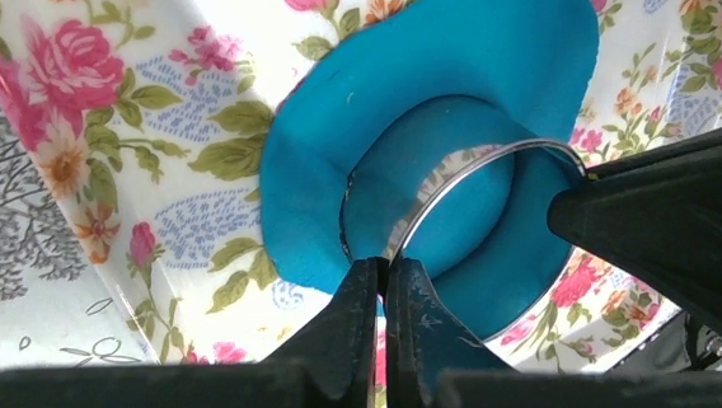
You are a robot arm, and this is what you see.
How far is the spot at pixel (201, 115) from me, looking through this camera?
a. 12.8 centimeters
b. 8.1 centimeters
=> a
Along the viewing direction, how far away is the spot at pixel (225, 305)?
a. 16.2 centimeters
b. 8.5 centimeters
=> a
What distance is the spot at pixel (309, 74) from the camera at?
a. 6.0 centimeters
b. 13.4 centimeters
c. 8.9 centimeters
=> b
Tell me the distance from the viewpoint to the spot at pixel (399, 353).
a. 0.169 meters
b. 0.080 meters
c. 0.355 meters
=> b
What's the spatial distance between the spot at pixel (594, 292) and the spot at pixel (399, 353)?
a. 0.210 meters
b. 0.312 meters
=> a
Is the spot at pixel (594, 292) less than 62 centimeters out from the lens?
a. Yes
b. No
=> a
